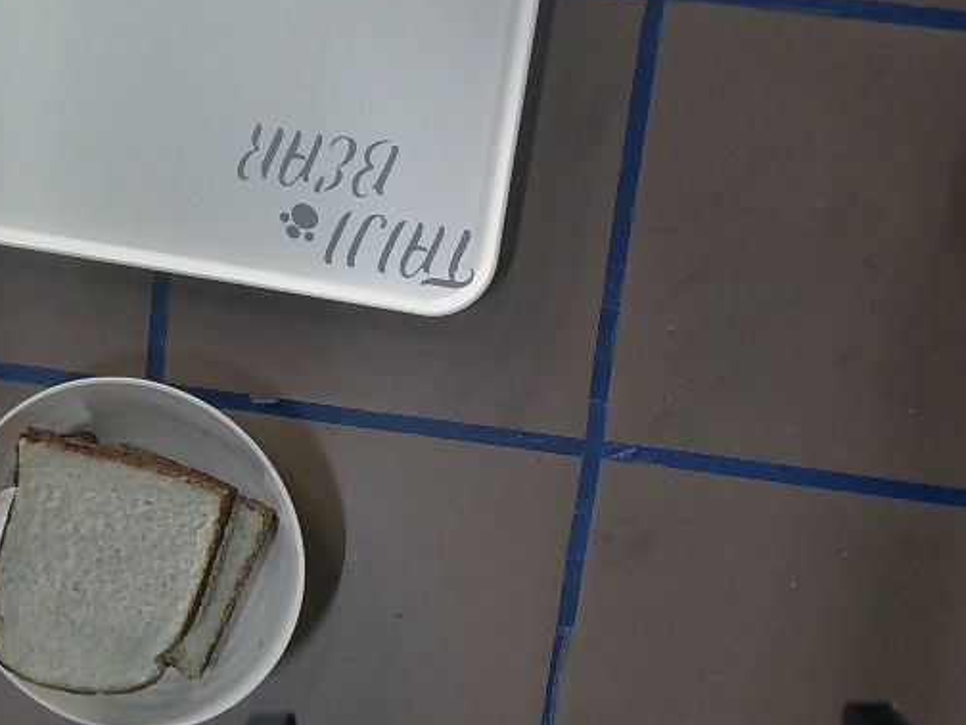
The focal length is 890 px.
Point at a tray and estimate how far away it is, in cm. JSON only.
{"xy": [271, 117], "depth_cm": 46.8}
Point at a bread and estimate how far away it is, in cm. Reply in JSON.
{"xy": [114, 526], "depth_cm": 46.6}
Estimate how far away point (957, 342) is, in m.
0.459
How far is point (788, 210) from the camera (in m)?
0.457
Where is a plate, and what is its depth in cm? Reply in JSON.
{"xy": [135, 411], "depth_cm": 48.5}
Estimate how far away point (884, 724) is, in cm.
13.5
